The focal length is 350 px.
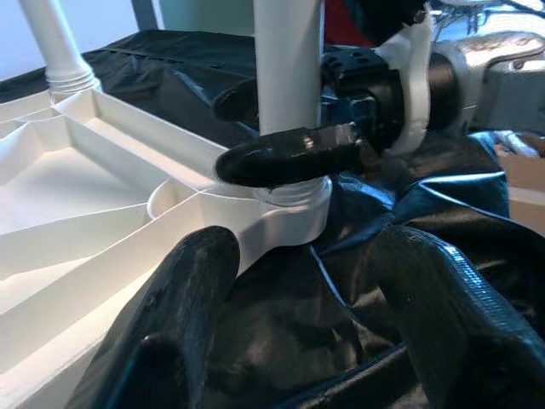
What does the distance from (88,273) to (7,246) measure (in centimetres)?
6.4

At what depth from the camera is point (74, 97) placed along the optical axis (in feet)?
1.14

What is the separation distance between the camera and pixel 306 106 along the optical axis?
188 mm

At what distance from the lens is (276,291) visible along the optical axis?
8.07 inches

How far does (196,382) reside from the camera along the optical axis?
7.0cm

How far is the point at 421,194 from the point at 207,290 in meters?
0.21

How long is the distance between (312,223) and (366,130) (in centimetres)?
7.2

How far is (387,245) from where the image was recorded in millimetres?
97

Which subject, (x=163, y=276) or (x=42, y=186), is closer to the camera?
(x=163, y=276)

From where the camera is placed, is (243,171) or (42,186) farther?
(42,186)

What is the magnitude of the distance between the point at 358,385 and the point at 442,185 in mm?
157

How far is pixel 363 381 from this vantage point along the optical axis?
15.5 cm

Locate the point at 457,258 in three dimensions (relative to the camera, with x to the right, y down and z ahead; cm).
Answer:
(3.9, 1.1, 7.5)

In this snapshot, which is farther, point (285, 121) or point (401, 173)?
point (401, 173)

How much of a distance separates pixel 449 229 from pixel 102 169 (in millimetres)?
277

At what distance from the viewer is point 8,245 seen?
200mm

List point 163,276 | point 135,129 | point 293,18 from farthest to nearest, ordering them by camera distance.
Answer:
point 135,129 → point 293,18 → point 163,276

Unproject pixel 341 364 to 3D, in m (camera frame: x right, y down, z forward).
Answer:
(0.033, 0.079, 0.171)

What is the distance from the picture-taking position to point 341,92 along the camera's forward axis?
0.18 metres

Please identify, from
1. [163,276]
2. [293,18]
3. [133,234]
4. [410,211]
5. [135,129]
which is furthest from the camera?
[135,129]

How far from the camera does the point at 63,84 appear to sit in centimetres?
35.5

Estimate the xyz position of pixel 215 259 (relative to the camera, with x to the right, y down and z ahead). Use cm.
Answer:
(-1.5, 1.3, 8.4)

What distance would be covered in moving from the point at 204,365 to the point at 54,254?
0.578 ft
